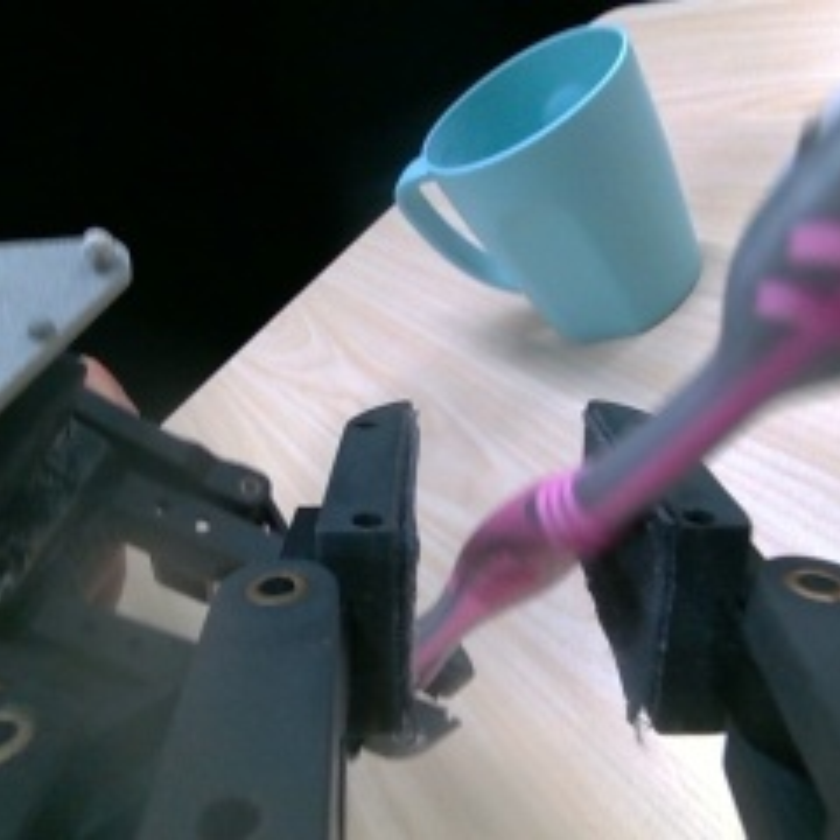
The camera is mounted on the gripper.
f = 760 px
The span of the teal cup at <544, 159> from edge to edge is 11.1 cm.
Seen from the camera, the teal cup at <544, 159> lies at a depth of 25.9 cm.
